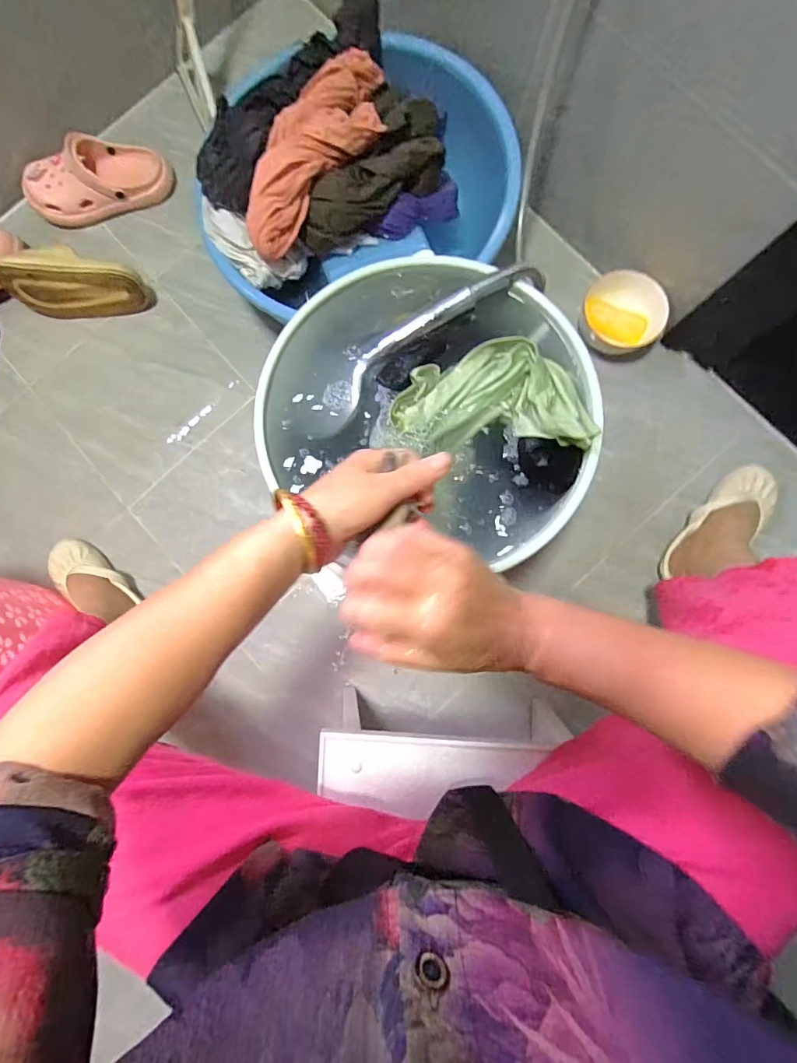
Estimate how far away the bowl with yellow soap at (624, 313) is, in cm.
79.2
